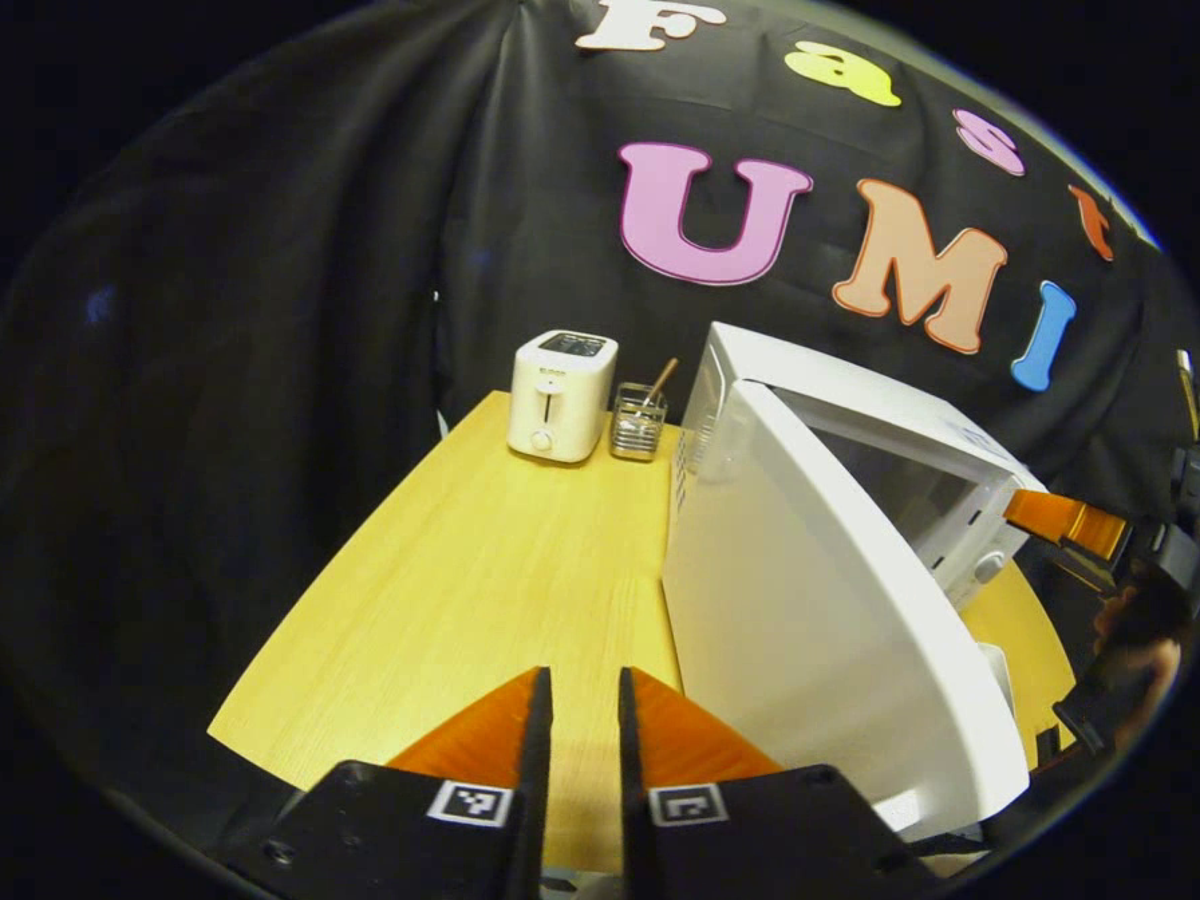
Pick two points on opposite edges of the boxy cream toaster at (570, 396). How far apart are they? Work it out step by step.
True span ≈ 12.9 cm
Edge pixels: (512, 387), (607, 403)
Span in pixels = √((607 − 512)² + (403 − 387)²) = 96 px
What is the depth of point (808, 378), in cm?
33.9
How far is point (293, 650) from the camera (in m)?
0.264
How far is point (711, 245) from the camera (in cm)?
58.5
